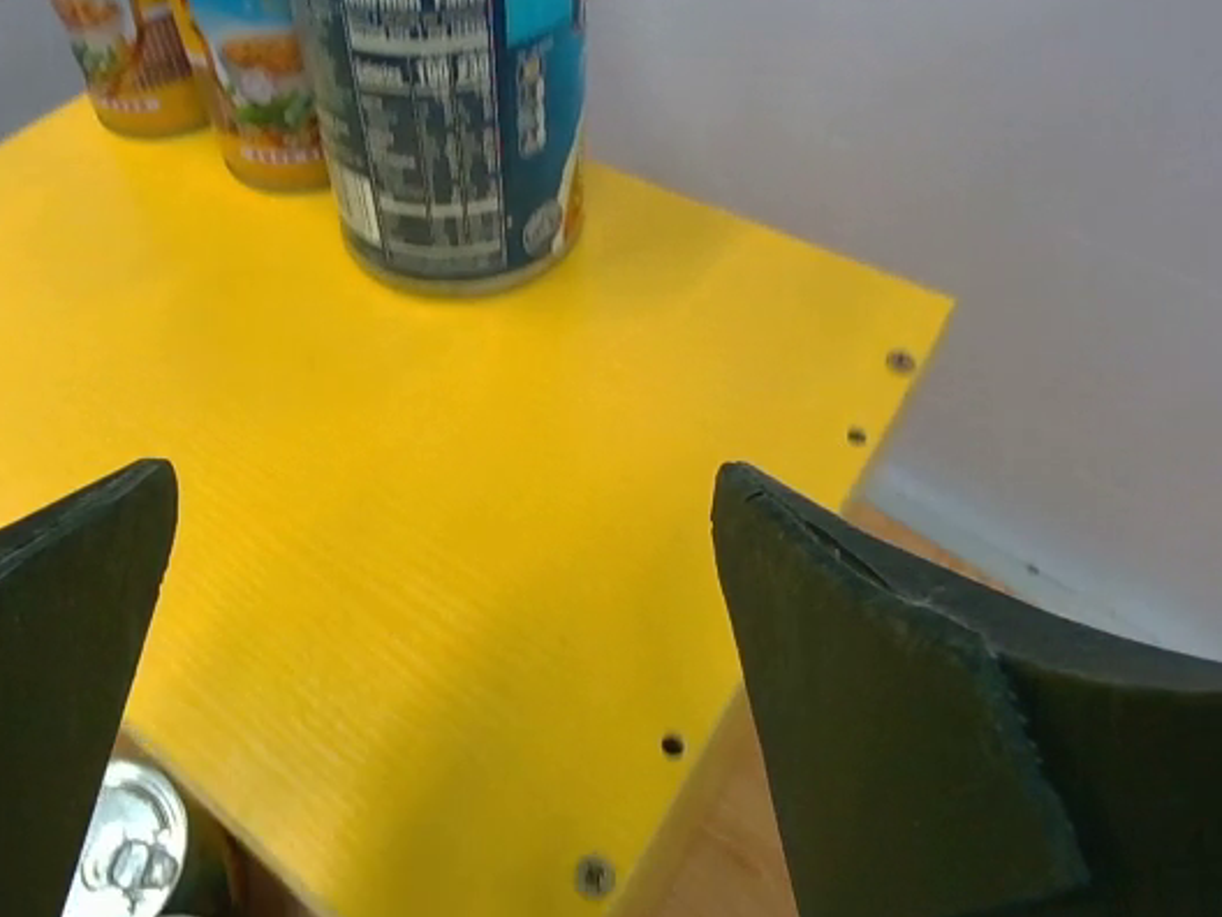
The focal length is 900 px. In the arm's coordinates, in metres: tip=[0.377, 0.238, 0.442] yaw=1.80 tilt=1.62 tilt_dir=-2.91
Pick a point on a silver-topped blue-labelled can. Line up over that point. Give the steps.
Silver-topped blue-labelled can: pixel (436, 72)
Where the gripper would land: (463, 691)
Offset right in the image ≈ -0.006 m
Offset up in the image ≈ 0.126 m
Image right, in the arm's axes = (cos(yaw), sin(yaw)) = (cos(1.80), sin(1.80)) = (-0.227, 0.974)
Image up, in the arm's axes = (-sin(yaw), cos(yaw)) = (-0.974, -0.227)
Move = offset right * image right + offset up * image up = -0.006 * (-0.227, 0.974) + 0.126 * (-0.974, -0.227) = (-0.121, -0.034) m
Goal = tip + move = (0.377, 0.238) + (-0.121, -0.034) = (0.256, 0.204) m
Distance to move = sqrt((-0.121)^2 + (-0.034)^2) = 0.126 m
Already lined up (within 0.02 m)? 0.126 >= 0.02, so no
